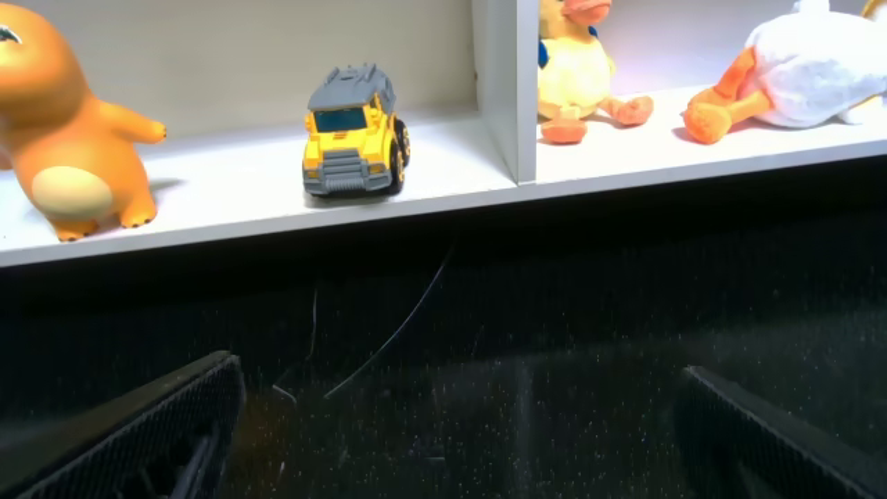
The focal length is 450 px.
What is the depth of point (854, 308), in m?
0.297
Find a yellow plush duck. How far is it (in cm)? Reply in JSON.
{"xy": [575, 69], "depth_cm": 34.0}
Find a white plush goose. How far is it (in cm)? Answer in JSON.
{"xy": [804, 69], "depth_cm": 29.4}
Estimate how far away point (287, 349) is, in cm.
31.9
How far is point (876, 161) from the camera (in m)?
0.460
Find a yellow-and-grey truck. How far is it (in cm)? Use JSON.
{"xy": [356, 132], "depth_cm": 29.2}
